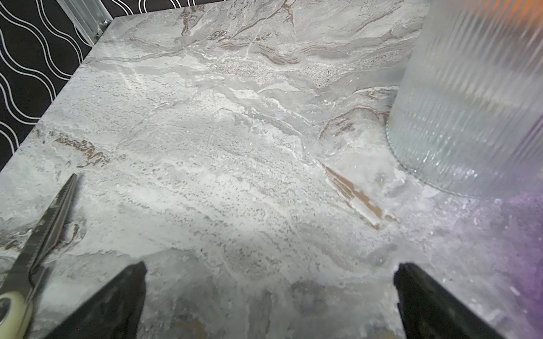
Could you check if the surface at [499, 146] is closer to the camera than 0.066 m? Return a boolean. false
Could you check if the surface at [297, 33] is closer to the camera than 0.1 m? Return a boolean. false
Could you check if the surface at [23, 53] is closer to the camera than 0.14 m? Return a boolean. false
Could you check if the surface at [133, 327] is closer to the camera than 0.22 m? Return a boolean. true
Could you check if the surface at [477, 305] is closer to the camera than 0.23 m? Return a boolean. true
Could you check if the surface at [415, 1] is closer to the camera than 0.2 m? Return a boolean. false
